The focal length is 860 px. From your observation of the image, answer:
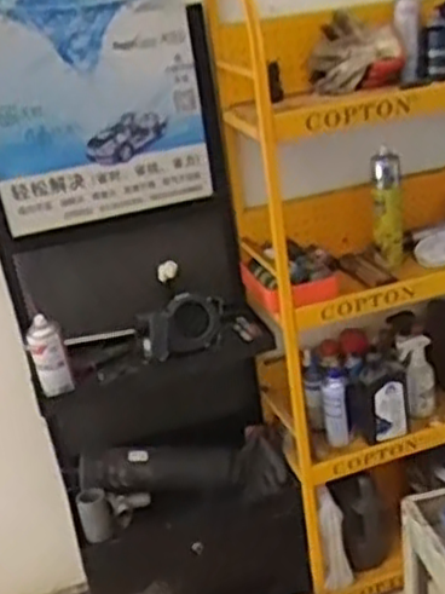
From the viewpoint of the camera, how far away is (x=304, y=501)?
77.60 inches

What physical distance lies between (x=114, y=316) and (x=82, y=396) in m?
0.185

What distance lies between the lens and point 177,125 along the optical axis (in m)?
1.819

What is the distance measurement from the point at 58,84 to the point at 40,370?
549mm

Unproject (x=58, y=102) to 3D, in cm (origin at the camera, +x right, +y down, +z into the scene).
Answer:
(-31.2, -37.0, 173.1)

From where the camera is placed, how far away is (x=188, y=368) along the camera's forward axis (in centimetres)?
181.2

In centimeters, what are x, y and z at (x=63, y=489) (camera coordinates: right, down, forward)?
(-37.5, 45.4, 201.8)

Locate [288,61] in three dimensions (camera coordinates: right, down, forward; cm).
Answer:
(14.1, -49.3, 186.5)

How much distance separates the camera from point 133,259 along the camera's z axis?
1894 millimetres

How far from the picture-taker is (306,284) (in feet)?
5.765

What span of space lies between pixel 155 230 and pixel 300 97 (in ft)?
1.364

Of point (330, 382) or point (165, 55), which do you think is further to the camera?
point (330, 382)

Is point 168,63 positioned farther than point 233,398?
No

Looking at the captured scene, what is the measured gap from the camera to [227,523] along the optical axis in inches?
77.44

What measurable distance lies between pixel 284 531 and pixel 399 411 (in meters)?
0.395

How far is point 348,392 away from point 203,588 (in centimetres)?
57.8

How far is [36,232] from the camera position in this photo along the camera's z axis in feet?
5.921

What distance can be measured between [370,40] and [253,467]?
3.157 ft

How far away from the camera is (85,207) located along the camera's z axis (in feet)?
5.993

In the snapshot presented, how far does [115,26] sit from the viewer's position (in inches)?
67.83

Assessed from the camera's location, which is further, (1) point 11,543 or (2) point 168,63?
(1) point 11,543
